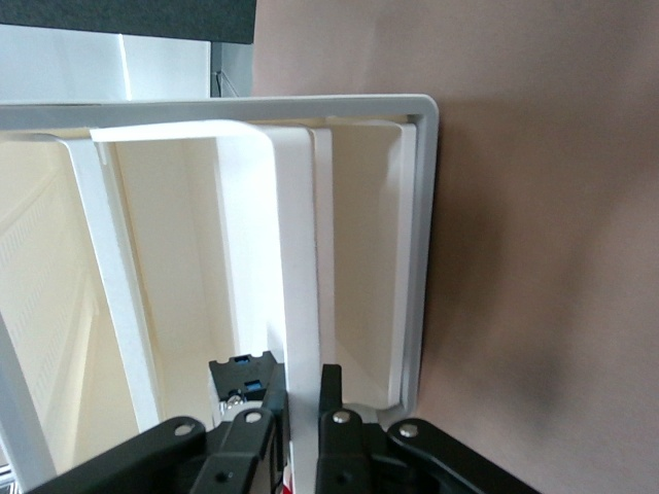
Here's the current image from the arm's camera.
The distance separating the spot at (642, 165) and the white handle bar at (292, 258) is roughly 6.6 inches.
Given the white handle bar at (292, 258) and the spot at (610, 76), the farther one from the lens is the spot at (610, 76).
Looking at the spot at (74, 425) and the spot at (503, 176), the camera sits closer to the spot at (503, 176).
The Euclidean distance from the spot at (439, 269) to the spot at (74, 425) measures 12.7 inches.
Between the spot at (642, 165) and the spot at (439, 269), the object deeper in the scene is the spot at (439, 269).
Looking through the camera, the spot at (376, 225) is about 13.6 inches away.
The depth of the spot at (262, 345) is 8.4 inches.
The actual distance between the spot at (610, 76) and the spot at (376, 225) is close to 7.6 inches.
